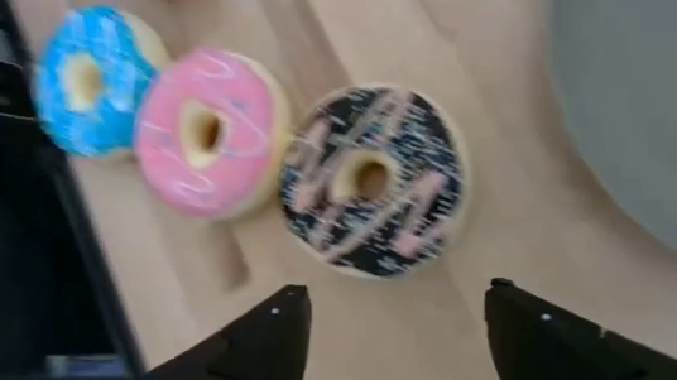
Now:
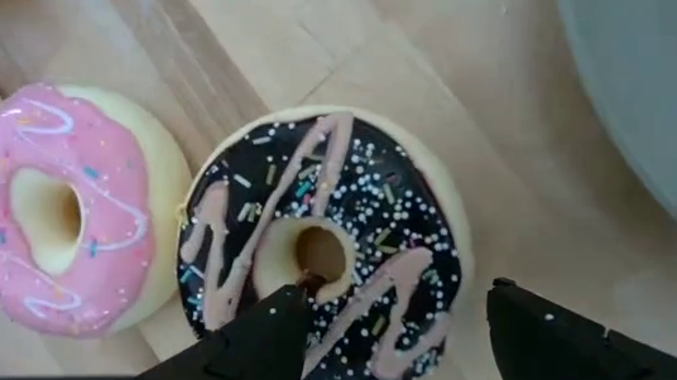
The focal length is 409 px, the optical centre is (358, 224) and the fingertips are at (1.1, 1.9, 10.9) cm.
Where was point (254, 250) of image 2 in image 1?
[335, 165]
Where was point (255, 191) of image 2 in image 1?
[343, 126]
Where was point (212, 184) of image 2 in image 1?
[317, 119]
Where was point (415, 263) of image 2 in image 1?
[435, 182]
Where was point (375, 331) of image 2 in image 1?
[402, 222]
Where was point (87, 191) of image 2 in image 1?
[233, 117]
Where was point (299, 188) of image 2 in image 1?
[372, 129]
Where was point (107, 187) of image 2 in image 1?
[247, 115]
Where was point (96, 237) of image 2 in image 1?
[232, 147]
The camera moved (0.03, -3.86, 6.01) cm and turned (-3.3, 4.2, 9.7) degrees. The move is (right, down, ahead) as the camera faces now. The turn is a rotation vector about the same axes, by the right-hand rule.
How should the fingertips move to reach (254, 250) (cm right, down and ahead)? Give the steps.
In image 1: (335, 165)
Lens distortion: small
Without the rotation = (335, 165) rotated by (3.3, -4.2, -9.7) degrees = (293, 148)
Parallax in y = 148 - 250 = -102 px
Pixels from centre = 148 - 224 = -76 px
Depth = (focal length · move down - pixels from centre · move ahead) / parallax = (409 · (-3.86) - (-76) · 6.01) / (-102) = (-1578.74 - (-456.76)) / (-102) = -1121.98 / (-102) = 11.0 cm
Right of the camera = (x - centre x) · depth / focal length = (254 - 358) · 11.0 / 409 = -2.8 cm
Down from the camera = (y - centre y) · depth / focal length = (250 - 224) · 11.0 / 409 = 0.7 cm
From the fingertips = (right, down, depth) - fingertips = (-2.8, 0.7, 11.0) - (1.1, 1.9, 10.9) = (-3.9, -1.2, 0.1) cm
If I closed now, would that point be between the fingertips? maybe
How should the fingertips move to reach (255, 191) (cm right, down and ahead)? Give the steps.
In image 1: (343, 126)
Lens distortion: small
Without the rotation = (343, 126) rotated by (3.3, -4.2, -9.7) degrees = (294, 107)
Parallax in y = 107 - 191 = -84 px
Pixels from centre = 107 - 224 = -117 px
Depth = (focal length · move down - pixels from centre · move ahead) / parallax = (409 · (-3.86) - (-117) · 6.01) / (-84) = (-1578.74 - (-703.17)) / (-84) = -875.57 / (-84) = 10.4 cm
Right of the camera = (x - centre x) · depth / focal length = (255 - 358) · 10.4 / 409 = -2.6 cm
Down from the camera = (y - centre y) · depth / focal length = (191 - 224) · 10.4 / 409 = -0.8 cm
From the fingertips = (right, down, depth) - fingertips = (-2.6, -0.8, 10.4) - (1.1, 1.9, 10.9) = (-3.7, -2.7, -0.5) cm
If I closed now, would that point be between the fingertips? no
